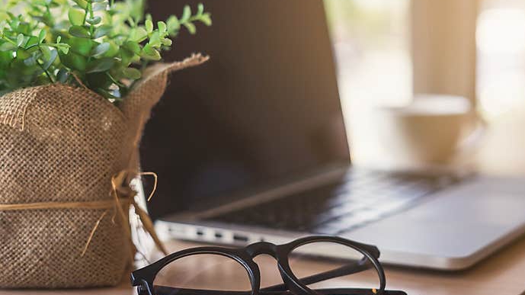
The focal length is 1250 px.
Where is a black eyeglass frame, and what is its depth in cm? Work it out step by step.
Pixel: (254, 278)
Edges: (137, 290), (382, 271)
Apparent size = sqrt((382 - 137)^2 + (290 - 271)^2) = 246 px
Real size: about 13.5 cm
Depth = focal length * real size / apparent size = 1250 * 13.5 / 246 = 68.6 cm
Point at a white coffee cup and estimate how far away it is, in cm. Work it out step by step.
Pixel: (422, 129)
Edges: (380, 145), (470, 110)
Apparent size = sqrt((470 - 380)^2 + (145 - 110)^2) = 97 px
Real size: about 9.0 cm
Depth = focal length * real size / apparent size = 1250 * 9.0 / 97 = 116.0 cm
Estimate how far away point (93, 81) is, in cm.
71.9
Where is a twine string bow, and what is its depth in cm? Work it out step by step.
Pixel: (124, 208)
Edges: (128, 170), (133, 256)
Apparent size = sqrt((133 - 128)^2 + (256 - 170)^2) = 86 px
Real size: about 5.0 cm
Depth = focal length * real size / apparent size = 1250 * 5.0 / 86 = 72.7 cm
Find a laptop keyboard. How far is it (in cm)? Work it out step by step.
Pixel: (341, 203)
Edges: (213, 219), (453, 182)
Apparent size = sqrt((453 - 213)^2 + (219 - 182)^2) = 243 px
Real size: about 17.3 cm
Depth = focal length * real size / apparent size = 1250 * 17.3 / 243 = 89.0 cm
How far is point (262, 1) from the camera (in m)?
0.982
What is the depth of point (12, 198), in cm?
69.9
